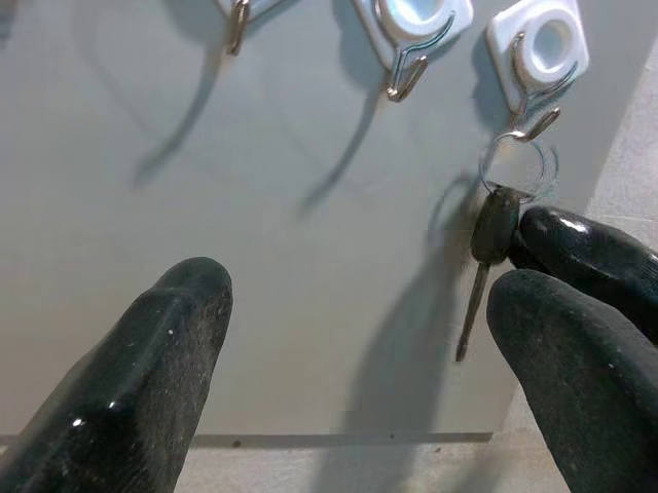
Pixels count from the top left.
Relative to the camera, the spot at (419, 23) sits at a depth of 16 cm.
Relative to the camera, the spot at (400, 60) sits at a depth of 17 cm.
Relative to the camera, the spot at (32, 61) sits at a depth of 14 cm.
Relative to the camera, the spot at (571, 461) sits at a depth of 7 cm.
Relative to the camera, the spot at (82, 302) sits at a depth of 16 cm.
Relative to the camera, the spot at (336, 198) sits at a depth of 18 cm.
The spot at (108, 70) is at a depth of 14 cm.
